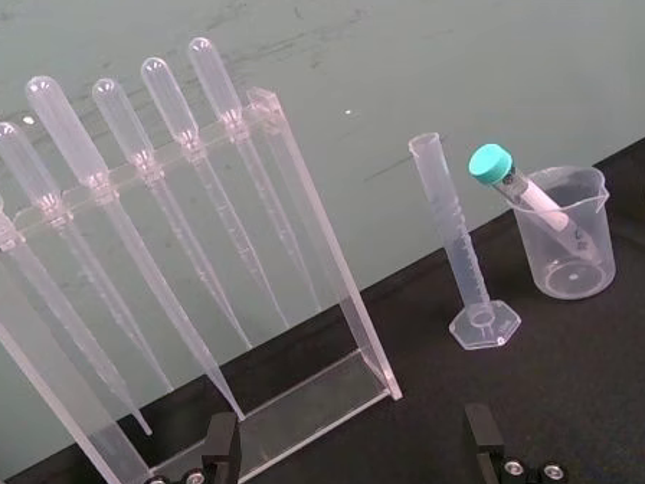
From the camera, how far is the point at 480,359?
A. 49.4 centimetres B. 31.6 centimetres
B
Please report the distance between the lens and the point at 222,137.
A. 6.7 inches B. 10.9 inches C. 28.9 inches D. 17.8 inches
B
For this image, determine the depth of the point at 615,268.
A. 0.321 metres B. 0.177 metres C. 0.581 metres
A
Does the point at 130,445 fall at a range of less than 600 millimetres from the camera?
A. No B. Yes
B
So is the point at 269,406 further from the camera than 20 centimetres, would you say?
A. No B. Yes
B
